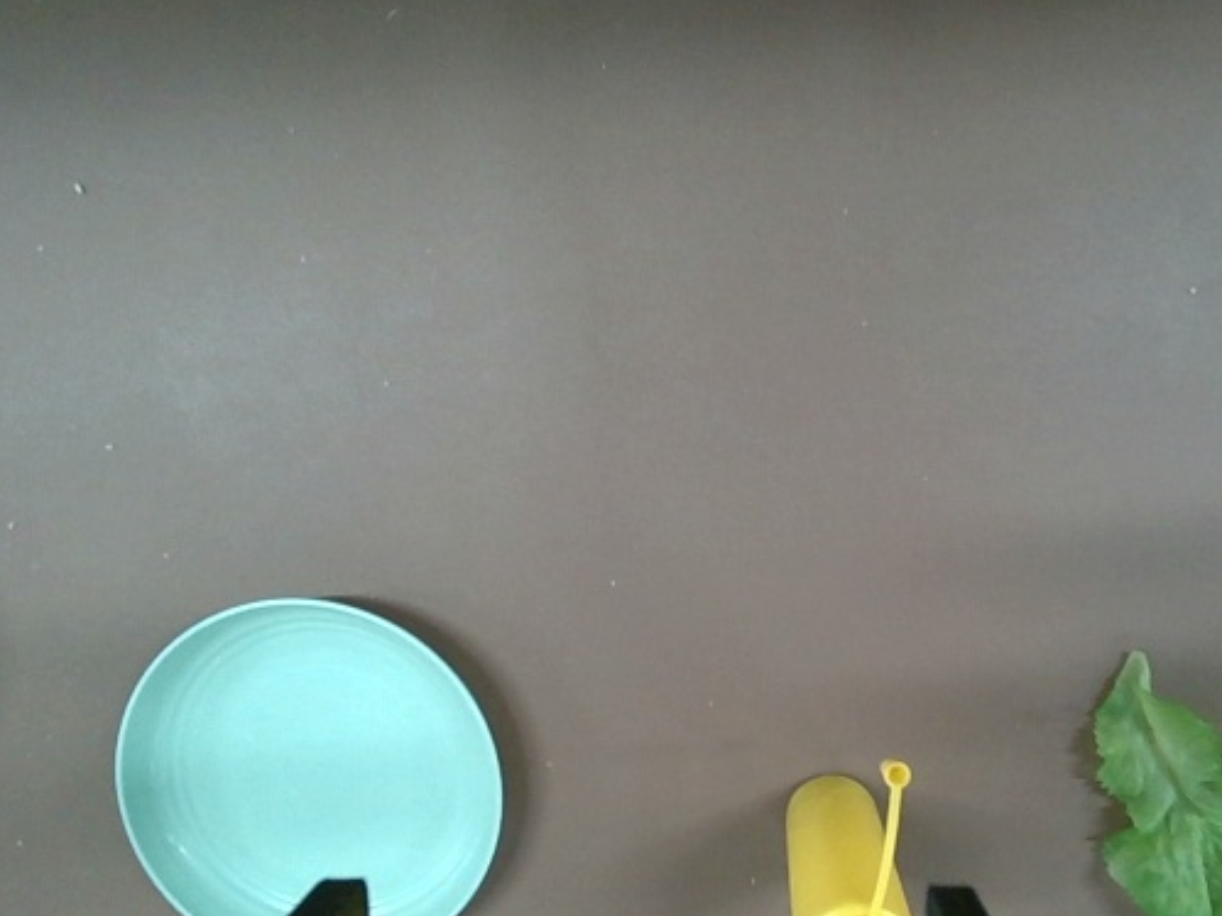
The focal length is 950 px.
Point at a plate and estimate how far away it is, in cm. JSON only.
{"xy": [302, 743], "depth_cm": 49.3}
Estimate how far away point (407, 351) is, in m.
0.466
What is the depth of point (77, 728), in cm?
50.3
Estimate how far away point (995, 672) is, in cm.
48.2
